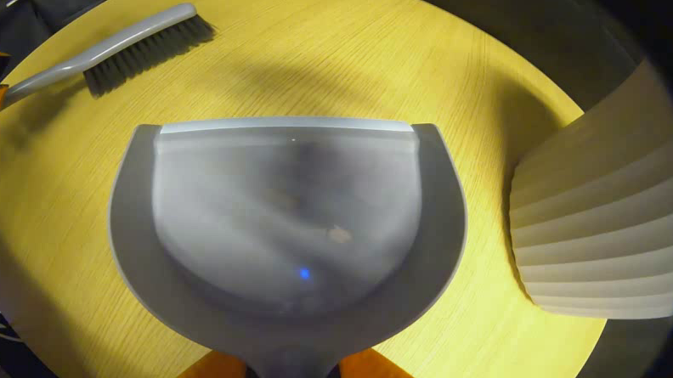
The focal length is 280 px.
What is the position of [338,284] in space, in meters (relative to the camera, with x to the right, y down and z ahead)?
(0.003, 0.062, 0.147)

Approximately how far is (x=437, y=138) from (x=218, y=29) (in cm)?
25.9

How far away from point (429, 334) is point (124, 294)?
0.693 ft

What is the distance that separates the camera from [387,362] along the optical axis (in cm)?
9.4

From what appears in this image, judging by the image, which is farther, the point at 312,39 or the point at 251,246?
the point at 312,39

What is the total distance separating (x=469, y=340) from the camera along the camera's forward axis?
0.157m

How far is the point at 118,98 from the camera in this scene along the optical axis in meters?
0.179

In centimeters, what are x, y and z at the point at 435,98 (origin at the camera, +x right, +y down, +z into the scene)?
(9.7, -9.9, 23.6)

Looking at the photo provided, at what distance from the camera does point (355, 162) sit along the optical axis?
6.70 inches

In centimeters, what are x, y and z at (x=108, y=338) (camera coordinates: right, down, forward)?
(-15.5, 11.6, 11.0)

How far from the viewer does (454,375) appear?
144mm

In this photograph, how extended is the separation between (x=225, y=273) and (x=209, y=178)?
6.6 cm

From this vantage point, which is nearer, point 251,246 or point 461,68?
point 251,246

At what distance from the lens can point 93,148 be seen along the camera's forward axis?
15.8cm

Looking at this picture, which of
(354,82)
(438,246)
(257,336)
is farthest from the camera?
(354,82)

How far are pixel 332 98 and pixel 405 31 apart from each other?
188 mm

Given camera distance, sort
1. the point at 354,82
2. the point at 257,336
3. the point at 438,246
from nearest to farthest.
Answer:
the point at 257,336, the point at 438,246, the point at 354,82

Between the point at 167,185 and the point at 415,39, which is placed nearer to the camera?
the point at 167,185

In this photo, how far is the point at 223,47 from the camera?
0.221 metres

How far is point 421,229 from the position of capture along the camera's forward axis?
0.161 metres

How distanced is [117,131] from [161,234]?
0.394 feet

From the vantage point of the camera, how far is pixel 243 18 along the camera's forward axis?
0.815ft

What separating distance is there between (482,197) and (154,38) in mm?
331
